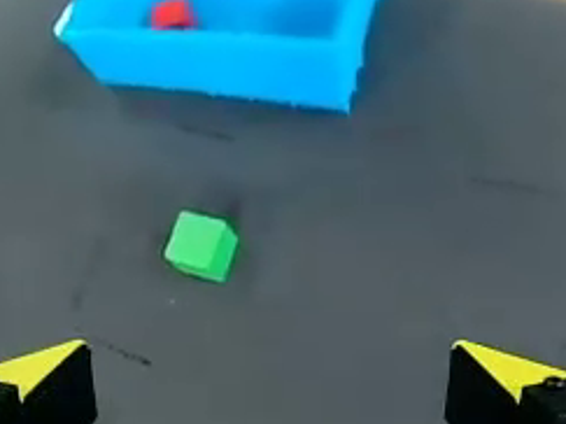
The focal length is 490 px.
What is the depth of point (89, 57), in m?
0.350
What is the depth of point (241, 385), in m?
0.260
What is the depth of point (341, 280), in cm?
27.7
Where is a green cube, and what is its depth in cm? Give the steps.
Pixel: (203, 241)
Edges: (172, 236), (234, 256)
Apparent size = sqrt((234 - 172)^2 + (256 - 236)^2) = 65 px
True size: about 3.8 cm
Depth = focal length * true size / apparent size = 490 * 3.8 / 65 = 28.6 cm
